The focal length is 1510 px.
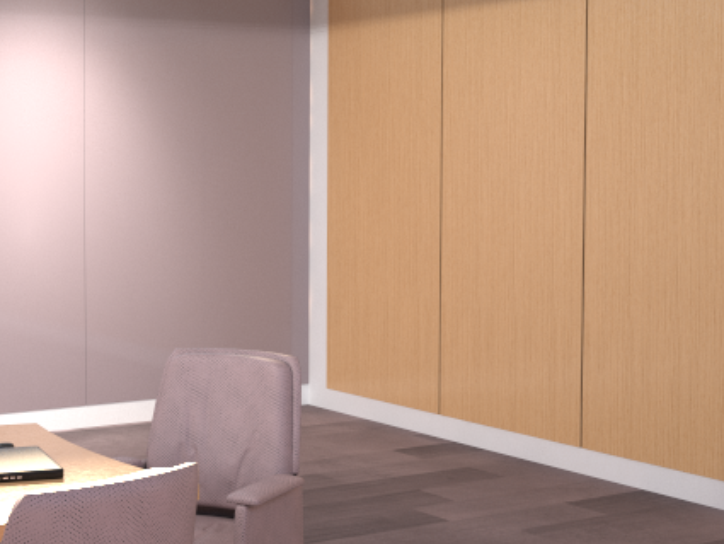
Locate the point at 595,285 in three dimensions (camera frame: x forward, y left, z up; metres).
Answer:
(7.49, -1.12, -0.06)

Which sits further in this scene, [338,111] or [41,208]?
[338,111]

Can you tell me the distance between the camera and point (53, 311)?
8421 millimetres

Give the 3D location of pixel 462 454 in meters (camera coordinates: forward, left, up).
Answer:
(8.05, -0.52, -0.96)

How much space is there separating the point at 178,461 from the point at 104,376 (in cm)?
397

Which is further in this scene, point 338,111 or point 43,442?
point 338,111

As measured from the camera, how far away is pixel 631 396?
7.33 m

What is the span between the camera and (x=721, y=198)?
6849 millimetres

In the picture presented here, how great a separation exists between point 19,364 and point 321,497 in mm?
2231

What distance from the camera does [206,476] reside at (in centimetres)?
476

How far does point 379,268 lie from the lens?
887 centimetres

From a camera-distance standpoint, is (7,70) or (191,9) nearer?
(7,70)

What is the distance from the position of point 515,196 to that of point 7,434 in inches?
159

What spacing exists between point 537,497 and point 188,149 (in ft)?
10.1

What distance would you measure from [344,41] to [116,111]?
57.3 inches

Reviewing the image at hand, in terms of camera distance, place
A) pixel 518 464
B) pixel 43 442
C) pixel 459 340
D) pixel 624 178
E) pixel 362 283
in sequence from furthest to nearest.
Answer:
pixel 362 283 → pixel 459 340 → pixel 518 464 → pixel 624 178 → pixel 43 442

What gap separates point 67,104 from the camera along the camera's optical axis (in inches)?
330

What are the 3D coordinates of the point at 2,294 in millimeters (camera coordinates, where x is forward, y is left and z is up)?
(8231, 1990, -124)

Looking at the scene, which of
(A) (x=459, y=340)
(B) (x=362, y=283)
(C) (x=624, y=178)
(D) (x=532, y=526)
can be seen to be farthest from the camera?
(B) (x=362, y=283)

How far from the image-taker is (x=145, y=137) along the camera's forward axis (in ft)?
28.5

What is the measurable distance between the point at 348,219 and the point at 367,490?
2.35 m

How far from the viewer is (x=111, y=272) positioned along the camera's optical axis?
8630 mm

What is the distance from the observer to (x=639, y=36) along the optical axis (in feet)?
23.6
